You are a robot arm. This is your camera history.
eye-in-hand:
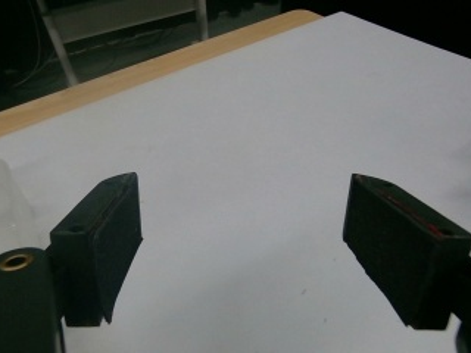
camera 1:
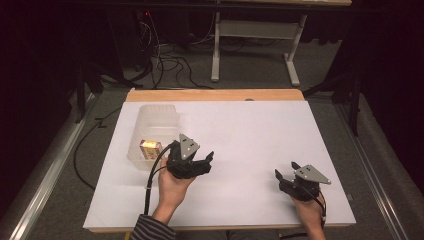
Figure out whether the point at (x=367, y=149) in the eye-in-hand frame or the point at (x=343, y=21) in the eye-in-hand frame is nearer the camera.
The point at (x=367, y=149) in the eye-in-hand frame.
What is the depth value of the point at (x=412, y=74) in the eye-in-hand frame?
41.3 cm.
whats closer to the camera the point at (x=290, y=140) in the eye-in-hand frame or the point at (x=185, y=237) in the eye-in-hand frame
The point at (x=185, y=237) in the eye-in-hand frame.
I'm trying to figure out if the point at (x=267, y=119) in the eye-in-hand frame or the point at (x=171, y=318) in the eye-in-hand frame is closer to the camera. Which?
The point at (x=171, y=318) in the eye-in-hand frame.
